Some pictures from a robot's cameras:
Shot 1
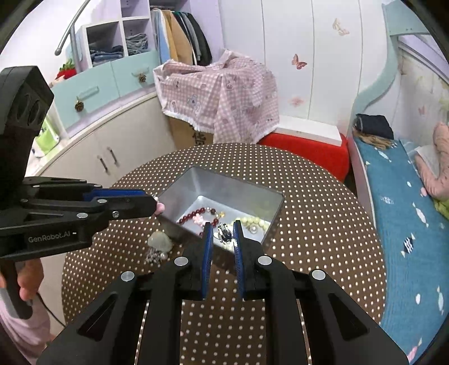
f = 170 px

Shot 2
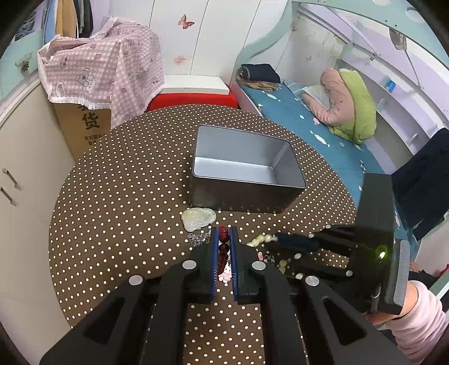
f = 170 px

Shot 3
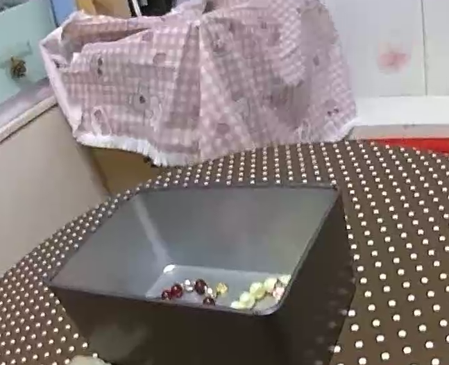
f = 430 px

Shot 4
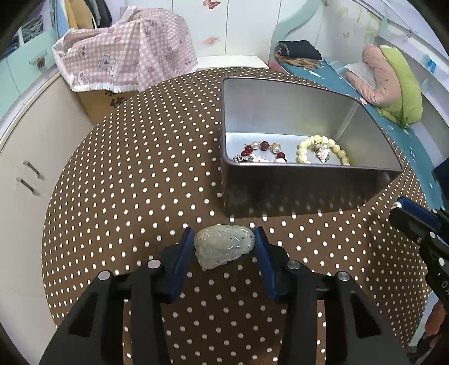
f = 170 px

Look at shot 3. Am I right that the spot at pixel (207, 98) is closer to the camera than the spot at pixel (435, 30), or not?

yep

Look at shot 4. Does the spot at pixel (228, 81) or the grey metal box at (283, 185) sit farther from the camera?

the spot at pixel (228, 81)

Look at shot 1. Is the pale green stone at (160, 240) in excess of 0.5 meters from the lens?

nope

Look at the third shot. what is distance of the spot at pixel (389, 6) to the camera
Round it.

1.34 meters

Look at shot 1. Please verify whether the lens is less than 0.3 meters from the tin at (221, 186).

yep

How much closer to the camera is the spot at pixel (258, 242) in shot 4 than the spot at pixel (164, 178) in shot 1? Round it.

0.26 meters

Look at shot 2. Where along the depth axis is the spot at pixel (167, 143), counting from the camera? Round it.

0.29 meters

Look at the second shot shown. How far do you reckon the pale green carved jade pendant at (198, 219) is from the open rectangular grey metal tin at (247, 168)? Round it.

0.12 meters

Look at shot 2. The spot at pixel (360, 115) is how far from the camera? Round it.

0.99 meters

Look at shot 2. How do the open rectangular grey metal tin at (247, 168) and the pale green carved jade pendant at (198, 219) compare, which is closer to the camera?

the pale green carved jade pendant

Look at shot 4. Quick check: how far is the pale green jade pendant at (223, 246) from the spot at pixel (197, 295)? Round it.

0.04 meters

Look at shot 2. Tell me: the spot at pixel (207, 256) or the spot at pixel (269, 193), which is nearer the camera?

the spot at pixel (207, 256)

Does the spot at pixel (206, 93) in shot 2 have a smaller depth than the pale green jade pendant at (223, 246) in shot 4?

nope

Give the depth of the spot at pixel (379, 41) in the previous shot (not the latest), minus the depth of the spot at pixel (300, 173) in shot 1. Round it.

1.09 meters

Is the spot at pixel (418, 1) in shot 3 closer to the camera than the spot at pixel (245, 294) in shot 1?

nope

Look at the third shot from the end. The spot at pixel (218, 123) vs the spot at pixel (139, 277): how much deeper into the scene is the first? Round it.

0.29 meters

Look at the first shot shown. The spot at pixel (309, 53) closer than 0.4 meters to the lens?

nope

